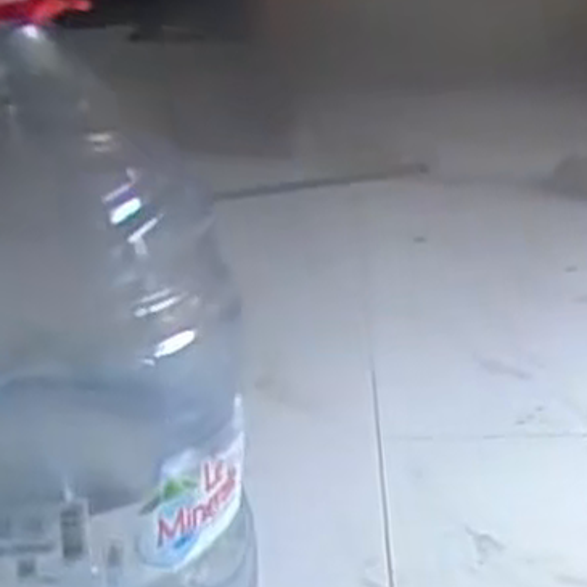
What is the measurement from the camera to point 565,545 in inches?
35.87

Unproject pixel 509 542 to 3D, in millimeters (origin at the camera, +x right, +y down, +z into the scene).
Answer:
(165, 191, 921)

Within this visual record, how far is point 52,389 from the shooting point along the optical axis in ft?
2.49

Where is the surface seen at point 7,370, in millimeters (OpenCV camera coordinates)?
(-171, 47, 745)

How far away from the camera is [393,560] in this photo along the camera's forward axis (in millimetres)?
891

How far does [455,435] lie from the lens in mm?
1097

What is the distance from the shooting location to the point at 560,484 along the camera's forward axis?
1.00 meters

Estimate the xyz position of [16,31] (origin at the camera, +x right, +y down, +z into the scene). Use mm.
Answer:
(-132, -125, 608)

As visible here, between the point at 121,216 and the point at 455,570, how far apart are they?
0.42m

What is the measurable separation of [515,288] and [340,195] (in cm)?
36.7

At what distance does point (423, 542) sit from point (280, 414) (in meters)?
0.23

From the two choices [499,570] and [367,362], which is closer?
[499,570]

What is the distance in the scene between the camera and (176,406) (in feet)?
2.50

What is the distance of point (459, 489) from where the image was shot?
0.98m

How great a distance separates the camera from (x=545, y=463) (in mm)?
1036

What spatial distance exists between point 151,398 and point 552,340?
628 mm

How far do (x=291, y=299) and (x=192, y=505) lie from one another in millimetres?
815

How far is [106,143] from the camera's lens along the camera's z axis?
24.88 inches
